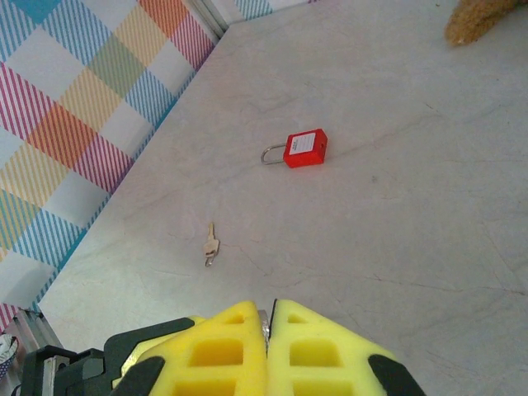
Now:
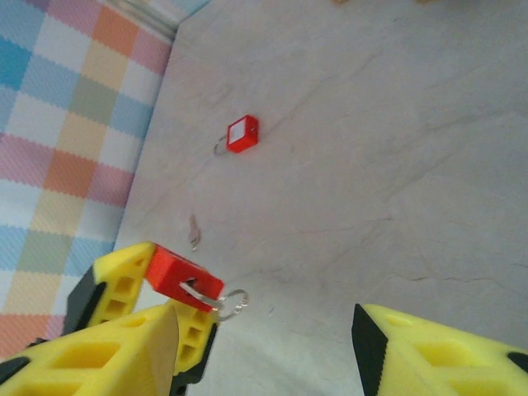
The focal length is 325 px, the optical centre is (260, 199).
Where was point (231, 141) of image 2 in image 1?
[291, 152]
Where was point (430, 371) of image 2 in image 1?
on the gripper
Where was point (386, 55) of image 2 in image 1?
[518, 109]
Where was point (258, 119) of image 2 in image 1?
[328, 137]
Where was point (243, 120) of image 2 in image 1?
[313, 133]
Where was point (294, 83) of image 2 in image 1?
[383, 112]
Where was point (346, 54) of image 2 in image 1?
[461, 97]
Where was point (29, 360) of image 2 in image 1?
on the gripper
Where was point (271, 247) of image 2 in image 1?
[328, 287]
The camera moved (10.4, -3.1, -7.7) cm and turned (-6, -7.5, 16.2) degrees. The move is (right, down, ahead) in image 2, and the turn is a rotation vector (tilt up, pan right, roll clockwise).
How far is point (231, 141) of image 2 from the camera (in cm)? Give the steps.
Same point in image 1: (291, 152)
Lens distortion: small
With the camera's turn undone = (291, 152) rotated by (6, 7.5, -16.2) degrees = (315, 102)
Shift in x = 315 - 231 = 84 px
Pixels from centre = 315 - 260 = 55 px
Depth = (focal length * move right - pixels from centre * move ahead) / shift = (325 * 10.4 - 55 * (-7.7)) / 84 = (3380 - (-423.5)) / 84 = 3803.5 / 84 = 45.3 cm
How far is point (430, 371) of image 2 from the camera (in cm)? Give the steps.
Same point in image 1: it moves with the camera, so can't triangulate
Depth by eye ≈ 5.8 cm
